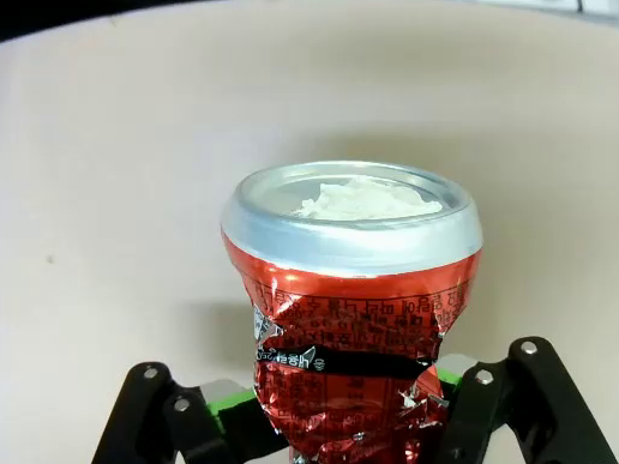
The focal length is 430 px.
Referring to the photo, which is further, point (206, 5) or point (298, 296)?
point (206, 5)

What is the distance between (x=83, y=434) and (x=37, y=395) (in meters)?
0.031

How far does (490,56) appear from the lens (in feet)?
0.440

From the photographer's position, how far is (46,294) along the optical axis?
0.171m

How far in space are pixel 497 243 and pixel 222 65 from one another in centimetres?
11.7

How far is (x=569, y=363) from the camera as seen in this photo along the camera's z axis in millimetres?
158

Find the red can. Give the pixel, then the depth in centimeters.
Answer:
(352,305), 9.1 centimeters

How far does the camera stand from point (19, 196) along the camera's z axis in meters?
0.161

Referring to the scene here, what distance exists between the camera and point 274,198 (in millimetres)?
112

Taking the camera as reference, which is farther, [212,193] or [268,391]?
[212,193]

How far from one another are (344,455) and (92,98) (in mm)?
148

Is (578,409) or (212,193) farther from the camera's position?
(212,193)

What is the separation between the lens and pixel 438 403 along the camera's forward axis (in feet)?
0.310

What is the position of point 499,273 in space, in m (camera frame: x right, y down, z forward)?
(0.070, 0.016, 0.152)

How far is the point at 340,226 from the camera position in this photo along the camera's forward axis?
3.54 inches

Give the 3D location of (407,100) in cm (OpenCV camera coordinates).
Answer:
(3.3, -4.4, 14.0)

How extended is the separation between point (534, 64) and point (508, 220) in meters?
0.058

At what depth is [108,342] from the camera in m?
0.173
